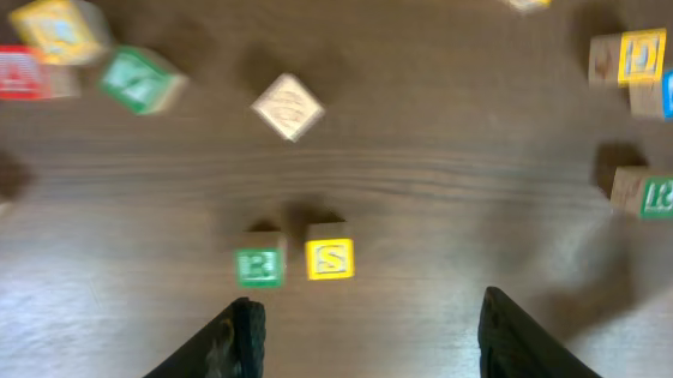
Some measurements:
The approach depth from the fingertips to the different green-framed cube at (647, 193) is about 17.7 cm.
The side of the gripper that the different green-framed cube at (647, 193) is on is the right.
